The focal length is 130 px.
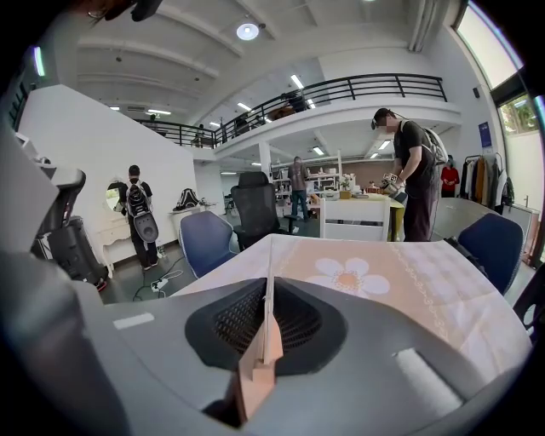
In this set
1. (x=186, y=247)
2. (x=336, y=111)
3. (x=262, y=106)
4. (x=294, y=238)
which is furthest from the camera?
(x=262, y=106)

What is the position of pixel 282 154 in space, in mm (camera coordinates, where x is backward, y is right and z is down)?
(-5036, 446, -2545)

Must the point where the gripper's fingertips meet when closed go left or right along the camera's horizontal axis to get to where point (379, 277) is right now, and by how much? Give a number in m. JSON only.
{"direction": "right", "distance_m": 0.241}

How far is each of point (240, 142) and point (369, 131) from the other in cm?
409.2

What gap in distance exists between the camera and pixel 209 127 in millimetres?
6229

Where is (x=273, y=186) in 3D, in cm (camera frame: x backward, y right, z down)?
(-148.6, 2.6, -34.0)

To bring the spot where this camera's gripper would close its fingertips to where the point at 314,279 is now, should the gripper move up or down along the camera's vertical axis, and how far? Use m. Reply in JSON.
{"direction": "down", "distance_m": 0.088}

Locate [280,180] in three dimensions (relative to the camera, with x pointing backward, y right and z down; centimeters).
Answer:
(-357.1, 25.7, -101.6)

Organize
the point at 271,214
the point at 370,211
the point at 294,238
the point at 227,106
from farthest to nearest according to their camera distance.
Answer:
the point at 227,106 → the point at 271,214 → the point at 370,211 → the point at 294,238

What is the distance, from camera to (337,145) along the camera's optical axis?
4.392 m

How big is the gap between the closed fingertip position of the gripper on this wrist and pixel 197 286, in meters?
0.254

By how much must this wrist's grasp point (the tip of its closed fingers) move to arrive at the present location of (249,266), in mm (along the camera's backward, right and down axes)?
(-238, -53, 88)

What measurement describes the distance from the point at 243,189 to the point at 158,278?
168.0 centimetres

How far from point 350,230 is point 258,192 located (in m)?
1.019

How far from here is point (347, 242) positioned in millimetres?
399

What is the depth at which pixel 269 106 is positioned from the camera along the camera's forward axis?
354.5cm

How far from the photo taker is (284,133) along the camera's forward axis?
305.9cm

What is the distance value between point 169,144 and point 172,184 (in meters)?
0.910

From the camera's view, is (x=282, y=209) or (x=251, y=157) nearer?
(x=282, y=209)

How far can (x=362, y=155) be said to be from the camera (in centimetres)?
524.6

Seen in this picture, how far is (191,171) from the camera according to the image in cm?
272.4

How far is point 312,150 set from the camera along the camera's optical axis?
435.1cm

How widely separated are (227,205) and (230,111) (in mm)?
5095

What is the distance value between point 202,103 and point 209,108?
403 mm

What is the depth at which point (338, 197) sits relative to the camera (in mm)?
2833

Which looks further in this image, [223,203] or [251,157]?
[223,203]

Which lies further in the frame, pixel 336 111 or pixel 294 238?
pixel 336 111
